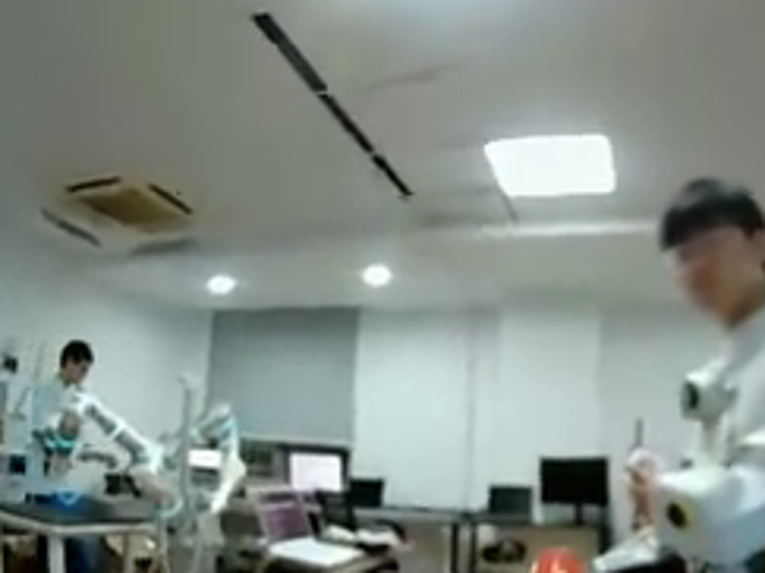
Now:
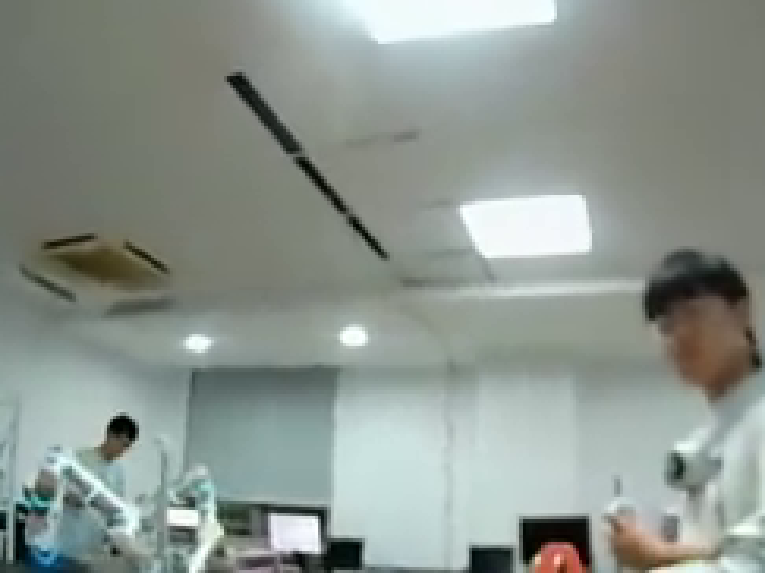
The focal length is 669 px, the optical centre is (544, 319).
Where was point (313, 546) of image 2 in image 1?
[334, 484]
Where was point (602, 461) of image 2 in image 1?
[624, 402]
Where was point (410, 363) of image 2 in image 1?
[433, 302]
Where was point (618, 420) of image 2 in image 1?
[640, 361]
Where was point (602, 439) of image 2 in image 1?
[624, 380]
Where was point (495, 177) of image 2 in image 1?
[519, 117]
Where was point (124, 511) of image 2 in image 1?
[147, 449]
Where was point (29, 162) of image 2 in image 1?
[53, 108]
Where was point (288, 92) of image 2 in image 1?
[312, 32]
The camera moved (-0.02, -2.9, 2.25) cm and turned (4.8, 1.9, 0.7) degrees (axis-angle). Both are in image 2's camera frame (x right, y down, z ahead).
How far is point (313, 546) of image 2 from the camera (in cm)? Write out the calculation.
In image 1: (334, 484)
Lens distortion: too large to triangulate
Depth ≈ 495.8 cm
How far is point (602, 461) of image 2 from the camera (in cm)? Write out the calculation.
In image 1: (624, 402)
Lens distortion: small
Corrected for the turn = (624, 402) rotated by (-4.8, -1.9, -0.7) degrees = (604, 458)
Shift in y = 458 - 461 = -3 px, too small to triangulate
Depth ≈ 497.1 cm
